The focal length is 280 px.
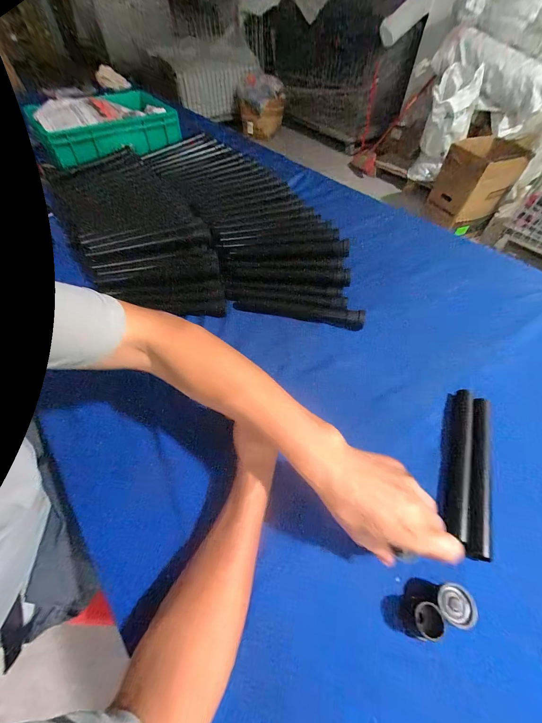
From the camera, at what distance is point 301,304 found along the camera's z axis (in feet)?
1.875

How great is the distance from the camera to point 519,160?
1.484 meters

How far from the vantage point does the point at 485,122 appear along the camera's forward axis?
1899 mm

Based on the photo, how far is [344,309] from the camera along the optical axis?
21.83 inches

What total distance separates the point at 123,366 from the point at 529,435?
24.55 inches

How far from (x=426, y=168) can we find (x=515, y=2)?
78.2 cm

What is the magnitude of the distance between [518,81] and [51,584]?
3045mm

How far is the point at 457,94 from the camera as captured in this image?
175.0 centimetres

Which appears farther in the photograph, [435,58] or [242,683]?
[435,58]

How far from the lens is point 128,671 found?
0.243 metres

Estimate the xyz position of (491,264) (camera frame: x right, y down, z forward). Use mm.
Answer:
(482, -211, 623)

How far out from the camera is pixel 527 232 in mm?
1625

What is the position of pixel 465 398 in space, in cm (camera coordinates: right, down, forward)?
(30.4, 5.7, 44.6)

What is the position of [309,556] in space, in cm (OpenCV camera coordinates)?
(4.6, 23.4, 34.2)

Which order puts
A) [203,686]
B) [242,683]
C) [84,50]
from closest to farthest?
[203,686]
[242,683]
[84,50]

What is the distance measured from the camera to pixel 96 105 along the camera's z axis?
0.807 meters

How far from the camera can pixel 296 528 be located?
35.3 cm

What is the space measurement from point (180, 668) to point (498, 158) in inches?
91.63

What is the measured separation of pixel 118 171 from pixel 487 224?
7.179 feet

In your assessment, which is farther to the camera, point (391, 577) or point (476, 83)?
point (476, 83)

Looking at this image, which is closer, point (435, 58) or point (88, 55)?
point (88, 55)

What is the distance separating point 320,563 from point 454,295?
560mm

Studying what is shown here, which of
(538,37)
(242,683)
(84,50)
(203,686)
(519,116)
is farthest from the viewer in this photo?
(519,116)
